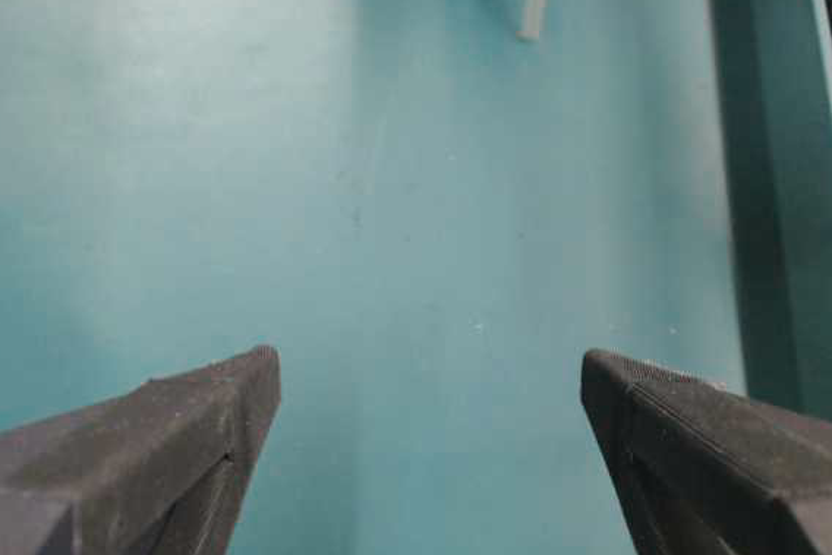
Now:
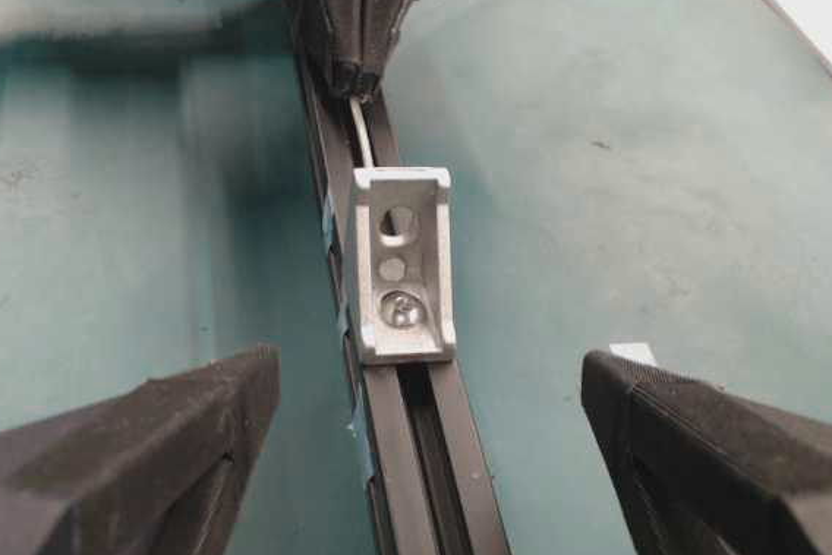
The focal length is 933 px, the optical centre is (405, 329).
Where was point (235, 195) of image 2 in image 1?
out of view
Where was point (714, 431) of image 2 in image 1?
on the gripper
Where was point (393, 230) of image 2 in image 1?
out of view
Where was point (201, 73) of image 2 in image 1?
out of view
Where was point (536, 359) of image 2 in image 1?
out of view
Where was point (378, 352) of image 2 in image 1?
out of view
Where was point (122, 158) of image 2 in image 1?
out of view
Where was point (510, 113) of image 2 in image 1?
out of view
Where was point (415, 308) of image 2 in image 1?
out of view
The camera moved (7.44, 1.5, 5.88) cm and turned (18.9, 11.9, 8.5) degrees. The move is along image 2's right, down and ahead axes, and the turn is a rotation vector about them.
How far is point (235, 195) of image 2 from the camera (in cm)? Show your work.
Same point in image 1: out of view, so can't triangulate
Depth by eye ~ 26.8 cm
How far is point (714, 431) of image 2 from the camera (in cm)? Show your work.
Same point in image 1: it moves with the camera, so can't triangulate
Depth by eye ~ 11.2 cm
